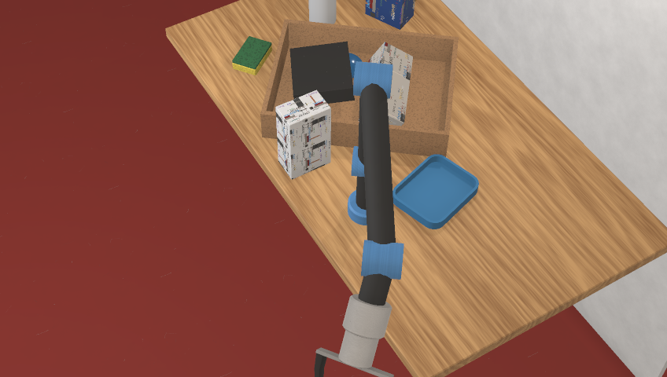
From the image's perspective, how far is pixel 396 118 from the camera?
2161 mm

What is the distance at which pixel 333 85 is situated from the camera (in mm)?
2206

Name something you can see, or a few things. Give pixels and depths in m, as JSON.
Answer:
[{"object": "sponge", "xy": [252, 56], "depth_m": 2.342}, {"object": "box", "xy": [304, 133], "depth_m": 2.058}]

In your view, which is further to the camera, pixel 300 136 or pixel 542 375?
pixel 542 375

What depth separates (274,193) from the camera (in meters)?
3.182

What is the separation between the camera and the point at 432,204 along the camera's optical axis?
2108 millimetres

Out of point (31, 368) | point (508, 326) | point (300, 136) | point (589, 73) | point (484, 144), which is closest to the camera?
point (508, 326)

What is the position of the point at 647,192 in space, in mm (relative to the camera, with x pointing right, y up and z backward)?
(740, -10, -2408)

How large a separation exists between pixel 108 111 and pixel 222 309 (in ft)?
2.890

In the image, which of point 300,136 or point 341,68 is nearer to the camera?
point 300,136

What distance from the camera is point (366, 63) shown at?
1.746 meters

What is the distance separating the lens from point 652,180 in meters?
2.372

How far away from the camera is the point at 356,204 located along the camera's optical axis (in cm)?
206.5

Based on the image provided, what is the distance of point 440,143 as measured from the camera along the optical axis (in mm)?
2156

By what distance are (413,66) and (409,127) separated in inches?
10.48

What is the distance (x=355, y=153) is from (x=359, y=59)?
45.2 cm

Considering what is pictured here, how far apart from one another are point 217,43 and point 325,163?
450mm

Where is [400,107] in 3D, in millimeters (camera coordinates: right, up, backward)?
(144, 174, -2186)
